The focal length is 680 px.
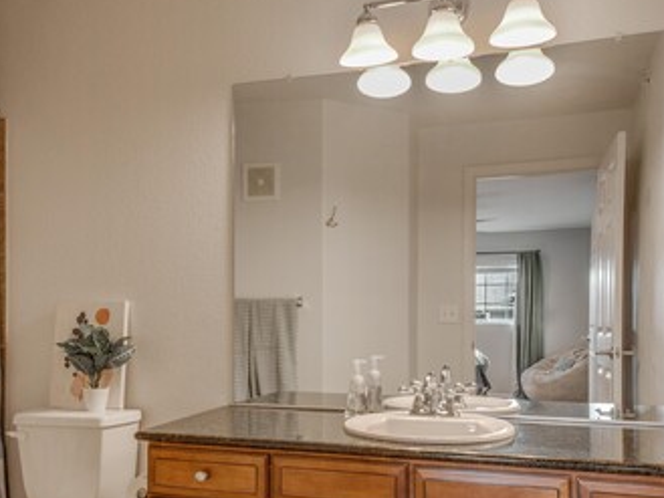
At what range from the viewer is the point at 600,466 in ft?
5.09

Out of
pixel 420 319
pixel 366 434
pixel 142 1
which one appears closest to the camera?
pixel 366 434

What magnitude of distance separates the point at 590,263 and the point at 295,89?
3.94 ft

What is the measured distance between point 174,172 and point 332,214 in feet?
2.18

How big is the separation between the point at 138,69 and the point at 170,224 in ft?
2.07

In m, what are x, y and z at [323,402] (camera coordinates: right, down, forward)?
(-0.03, 0.55, 2.37)

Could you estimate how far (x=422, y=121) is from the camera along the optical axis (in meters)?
2.37

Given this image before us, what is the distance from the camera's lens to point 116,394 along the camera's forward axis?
261 centimetres

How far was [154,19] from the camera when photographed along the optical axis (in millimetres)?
2745

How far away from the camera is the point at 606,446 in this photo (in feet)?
5.65

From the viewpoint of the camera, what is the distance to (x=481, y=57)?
2.31m

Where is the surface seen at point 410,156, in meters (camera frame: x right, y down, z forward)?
(0.28, -0.32, 2.38)

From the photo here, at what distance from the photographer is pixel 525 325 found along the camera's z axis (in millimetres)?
2170

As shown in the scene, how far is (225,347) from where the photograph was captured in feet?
8.33

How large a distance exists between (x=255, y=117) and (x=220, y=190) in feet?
0.97

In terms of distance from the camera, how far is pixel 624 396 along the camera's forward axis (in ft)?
6.78

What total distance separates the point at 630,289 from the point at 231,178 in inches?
57.1

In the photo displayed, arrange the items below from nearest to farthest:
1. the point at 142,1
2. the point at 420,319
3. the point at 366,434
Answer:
the point at 366,434
the point at 420,319
the point at 142,1

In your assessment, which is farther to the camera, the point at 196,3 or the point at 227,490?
the point at 196,3

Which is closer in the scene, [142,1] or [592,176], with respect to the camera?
[592,176]

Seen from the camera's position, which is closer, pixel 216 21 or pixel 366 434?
pixel 366 434

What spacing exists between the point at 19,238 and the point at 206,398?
1.07m

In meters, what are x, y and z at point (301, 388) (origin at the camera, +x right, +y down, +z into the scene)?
(-0.11, 0.51, 2.41)
